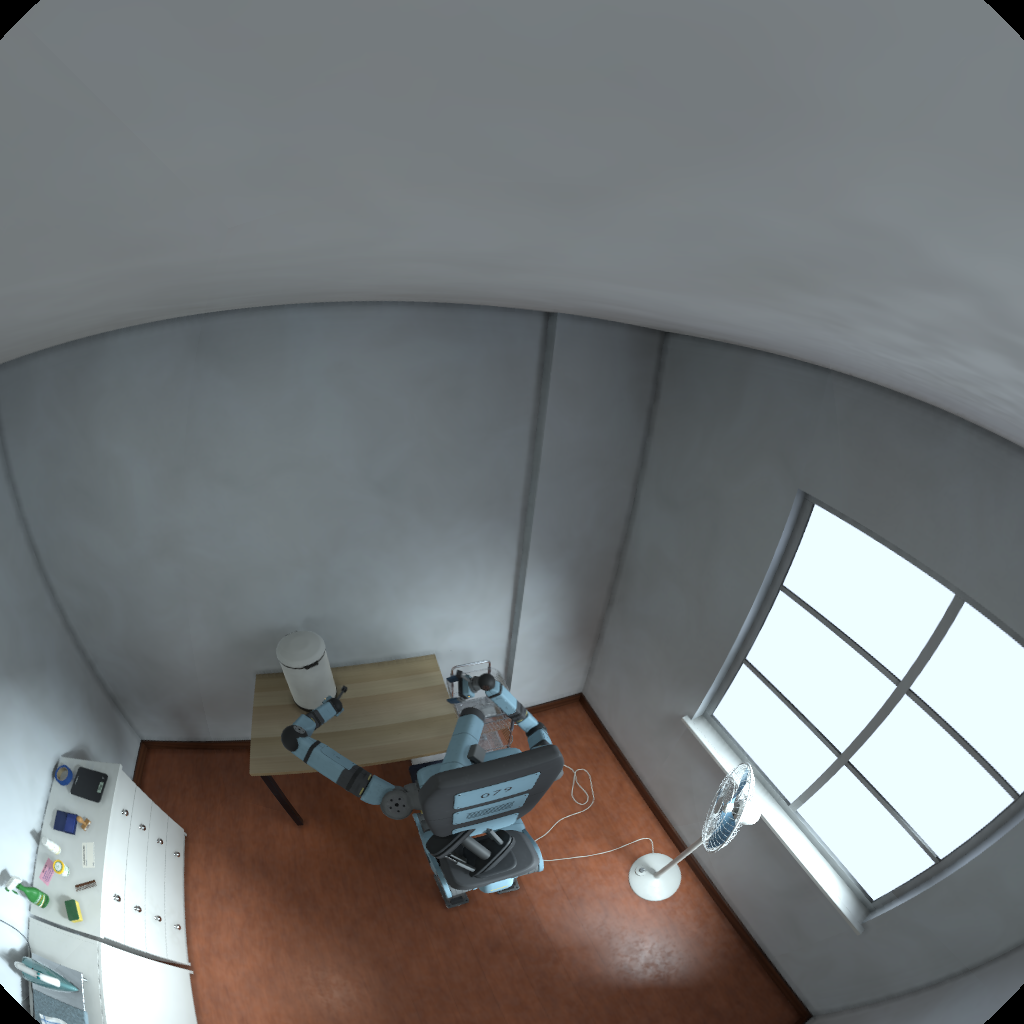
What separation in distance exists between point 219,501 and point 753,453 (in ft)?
7.333

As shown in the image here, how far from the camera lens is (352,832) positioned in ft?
5.950

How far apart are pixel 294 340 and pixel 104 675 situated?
7.629ft

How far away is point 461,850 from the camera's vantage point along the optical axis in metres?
1.260

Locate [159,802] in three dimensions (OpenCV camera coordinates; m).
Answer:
(-2.257, 1.860, 1.533)

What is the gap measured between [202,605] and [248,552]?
0.437 m

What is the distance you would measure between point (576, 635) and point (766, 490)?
61.73 inches

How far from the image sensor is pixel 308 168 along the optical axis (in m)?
0.107

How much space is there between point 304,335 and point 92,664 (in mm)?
2333

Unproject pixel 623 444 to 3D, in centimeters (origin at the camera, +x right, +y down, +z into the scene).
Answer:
(56.4, -34.2, 205.7)

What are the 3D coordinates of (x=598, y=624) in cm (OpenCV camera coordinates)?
(56.2, 73.2, 262.6)

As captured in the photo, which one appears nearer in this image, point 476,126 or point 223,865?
point 476,126

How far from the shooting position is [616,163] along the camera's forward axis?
0.102 metres

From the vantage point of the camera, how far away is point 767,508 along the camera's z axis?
4.687ft

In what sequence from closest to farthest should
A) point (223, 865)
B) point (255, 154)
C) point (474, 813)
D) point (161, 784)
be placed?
point (255, 154)
point (474, 813)
point (223, 865)
point (161, 784)

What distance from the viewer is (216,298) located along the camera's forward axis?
0.639 m

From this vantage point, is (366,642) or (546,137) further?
(366,642)

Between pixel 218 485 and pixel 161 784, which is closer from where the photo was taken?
pixel 218 485

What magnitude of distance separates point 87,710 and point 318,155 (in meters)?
2.969

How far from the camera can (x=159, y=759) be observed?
5.918 feet

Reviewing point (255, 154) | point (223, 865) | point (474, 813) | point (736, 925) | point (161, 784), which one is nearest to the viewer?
point (255, 154)

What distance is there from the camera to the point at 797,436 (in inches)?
49.77

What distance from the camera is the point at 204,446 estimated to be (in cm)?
139.4
